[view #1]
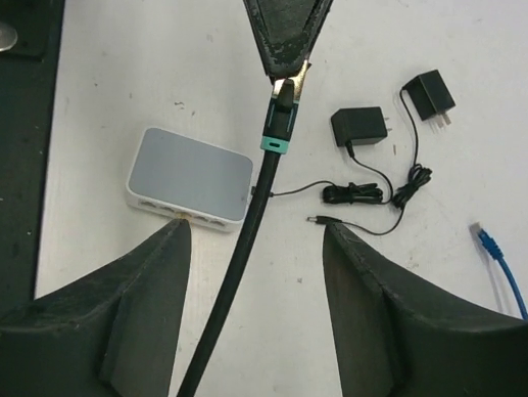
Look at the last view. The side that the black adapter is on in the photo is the right.
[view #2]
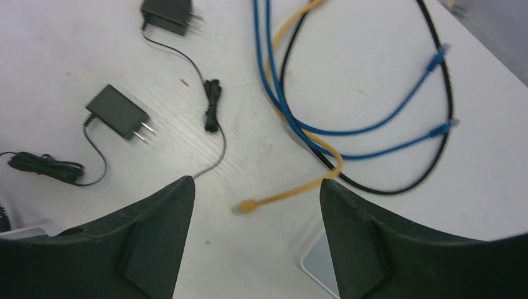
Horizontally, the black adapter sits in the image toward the left.
